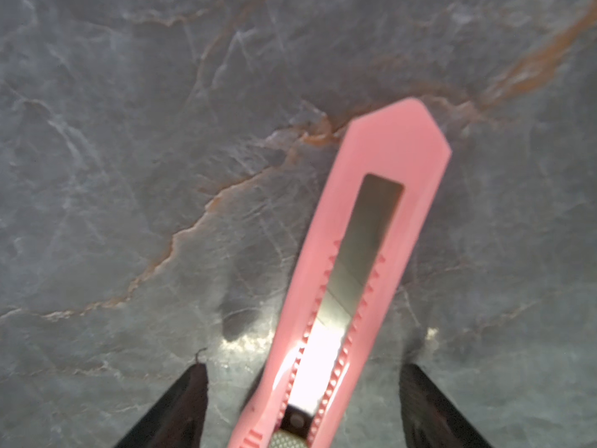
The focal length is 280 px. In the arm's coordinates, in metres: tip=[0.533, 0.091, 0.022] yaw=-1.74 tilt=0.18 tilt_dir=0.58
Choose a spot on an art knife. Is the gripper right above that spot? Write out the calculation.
Art knife: pixel (353, 283)
Where the gripper would land: (301, 384)
Offset right in the picture ~ 0.015 m
Offset up in the picture ~ 0.037 m
Picture right, in the arm's axes = (cos(yaw), sin(yaw)) = (cos(-1.74), sin(-1.74)) = (-0.168, -0.986)
Picture up, in the arm's axes = (-sin(yaw), cos(yaw)) = (0.986, -0.168)
Move = offset right * picture right + offset up * picture up = 0.015 * (-0.168, -0.986) + 0.037 * (0.986, -0.168) = (0.034, -0.021) m
Goal = tip + move = (0.533, 0.091) + (0.034, -0.021) = (0.567, 0.070) m
Length of the move = sqrt(0.034**2 + (-0.021)**2) = 0.040 m
Lined up (within 0.02 m)? 0.040 >= 0.02, so no
